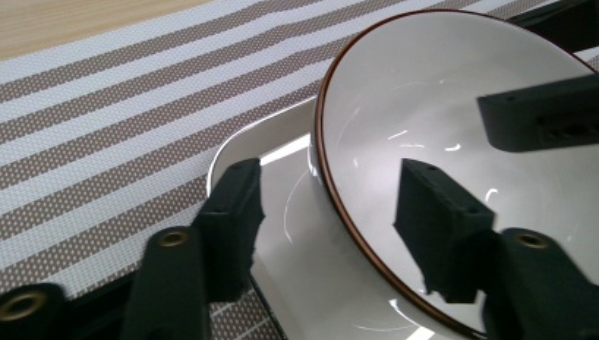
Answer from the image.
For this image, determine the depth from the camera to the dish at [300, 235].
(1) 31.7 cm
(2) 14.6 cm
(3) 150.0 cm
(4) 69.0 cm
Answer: (2) 14.6 cm
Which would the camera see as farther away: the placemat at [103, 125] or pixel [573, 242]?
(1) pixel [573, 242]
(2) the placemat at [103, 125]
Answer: (2) the placemat at [103, 125]
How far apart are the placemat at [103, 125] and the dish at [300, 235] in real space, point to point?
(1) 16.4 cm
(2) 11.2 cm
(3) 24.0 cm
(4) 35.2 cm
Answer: (2) 11.2 cm
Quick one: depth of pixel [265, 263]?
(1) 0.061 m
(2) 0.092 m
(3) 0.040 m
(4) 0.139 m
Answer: (4) 0.139 m
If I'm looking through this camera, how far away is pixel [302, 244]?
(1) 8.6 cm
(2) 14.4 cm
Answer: (2) 14.4 cm
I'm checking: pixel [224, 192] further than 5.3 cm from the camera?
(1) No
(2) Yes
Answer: (2) Yes
